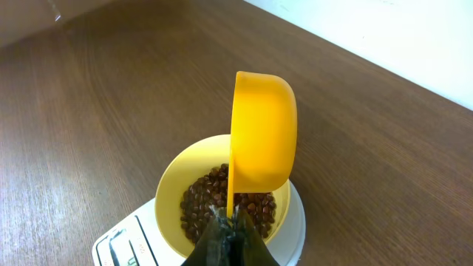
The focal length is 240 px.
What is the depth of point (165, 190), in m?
0.23
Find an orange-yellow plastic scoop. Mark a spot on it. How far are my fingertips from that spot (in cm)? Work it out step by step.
Where the fingertips would meet: at (234, 220), depth ≈ 9.5 cm
Orange-yellow plastic scoop: at (263, 134), depth ≈ 10.1 cm
Forward = object depth − fingertip depth = 10.1 − 9.5 = 0.6 cm
Right of the fingertips ≈ 1.2 cm
Down from the fingertips ≈ -3.4 cm
Distance = √(forward² + right² + down²) = √(0.6² + 1.2² + (-3.4)²) = 3.7 cm
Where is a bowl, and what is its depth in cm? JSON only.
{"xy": [205, 154], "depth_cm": 25.3}
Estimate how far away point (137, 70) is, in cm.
49.7
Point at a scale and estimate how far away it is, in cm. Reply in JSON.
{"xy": [131, 244], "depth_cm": 25.7}
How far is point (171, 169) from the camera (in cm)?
23.4
